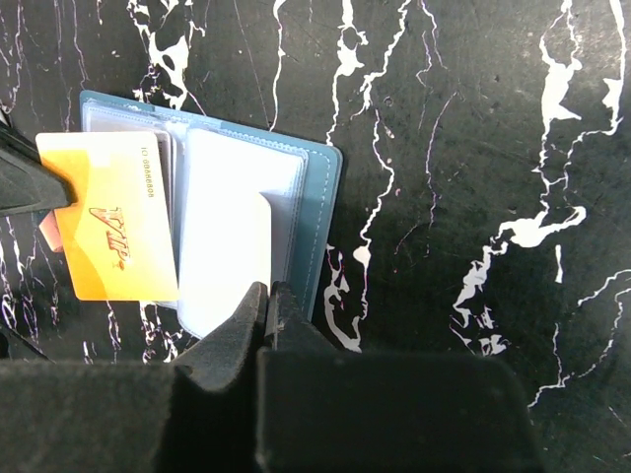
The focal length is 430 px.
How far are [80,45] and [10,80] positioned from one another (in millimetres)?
93

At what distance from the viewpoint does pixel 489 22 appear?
123 mm

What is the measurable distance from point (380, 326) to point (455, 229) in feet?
0.159

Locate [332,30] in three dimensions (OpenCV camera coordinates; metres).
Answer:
(0.006, -0.071, 0.149)

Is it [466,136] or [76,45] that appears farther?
[76,45]

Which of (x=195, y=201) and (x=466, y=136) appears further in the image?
(x=195, y=201)

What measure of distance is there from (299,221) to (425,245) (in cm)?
5.1

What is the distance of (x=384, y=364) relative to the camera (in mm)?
34

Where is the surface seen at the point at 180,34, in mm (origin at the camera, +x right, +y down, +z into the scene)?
(-60, -89, 187)

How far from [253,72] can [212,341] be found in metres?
0.119

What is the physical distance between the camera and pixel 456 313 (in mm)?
147

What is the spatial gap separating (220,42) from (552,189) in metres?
0.136

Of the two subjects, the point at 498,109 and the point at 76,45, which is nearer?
the point at 498,109

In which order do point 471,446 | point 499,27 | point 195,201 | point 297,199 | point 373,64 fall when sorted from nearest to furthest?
point 471,446
point 499,27
point 373,64
point 297,199
point 195,201

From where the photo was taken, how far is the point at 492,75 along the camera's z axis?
12.6 cm

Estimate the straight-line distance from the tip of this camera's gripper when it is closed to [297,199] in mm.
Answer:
40

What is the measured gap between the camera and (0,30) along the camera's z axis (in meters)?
0.271

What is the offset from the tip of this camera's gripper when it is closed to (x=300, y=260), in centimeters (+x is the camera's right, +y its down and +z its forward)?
(1.0, -0.9, 2.7)

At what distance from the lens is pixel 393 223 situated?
0.499 ft

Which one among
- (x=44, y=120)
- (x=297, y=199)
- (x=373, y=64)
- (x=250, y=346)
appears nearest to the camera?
(x=250, y=346)

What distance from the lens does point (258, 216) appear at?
0.580ft

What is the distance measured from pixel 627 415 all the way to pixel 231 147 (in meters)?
0.162

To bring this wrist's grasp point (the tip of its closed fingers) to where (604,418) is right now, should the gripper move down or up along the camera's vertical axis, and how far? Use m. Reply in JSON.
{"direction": "down", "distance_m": 0.035}

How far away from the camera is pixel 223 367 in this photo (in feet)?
0.241

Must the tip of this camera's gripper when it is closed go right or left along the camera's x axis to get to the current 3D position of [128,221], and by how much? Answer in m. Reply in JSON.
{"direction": "left", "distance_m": 0.072}

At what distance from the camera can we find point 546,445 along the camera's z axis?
0.141m

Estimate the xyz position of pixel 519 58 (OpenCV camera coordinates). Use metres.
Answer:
(0.056, -0.049, 0.121)
